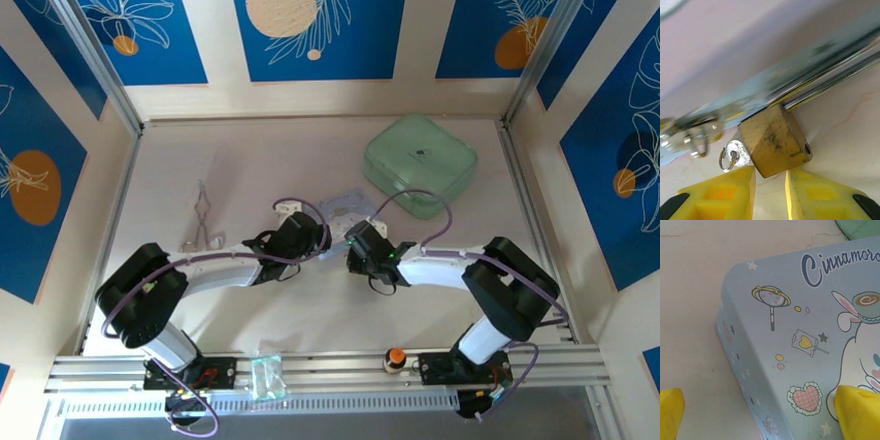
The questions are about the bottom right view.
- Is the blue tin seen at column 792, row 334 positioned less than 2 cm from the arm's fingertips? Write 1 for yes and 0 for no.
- 0
